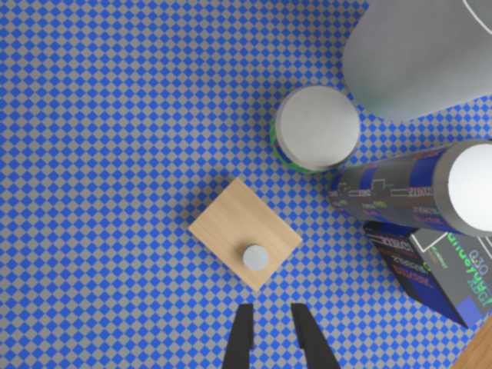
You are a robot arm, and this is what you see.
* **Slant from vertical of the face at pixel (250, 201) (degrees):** 90
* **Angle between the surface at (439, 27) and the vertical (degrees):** 2
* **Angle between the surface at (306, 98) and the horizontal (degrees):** 0
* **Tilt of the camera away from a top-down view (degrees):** 6
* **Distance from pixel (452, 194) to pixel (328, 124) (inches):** 5
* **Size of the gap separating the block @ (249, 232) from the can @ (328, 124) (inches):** 2
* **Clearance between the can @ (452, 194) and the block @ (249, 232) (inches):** 2
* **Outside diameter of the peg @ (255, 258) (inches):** 1
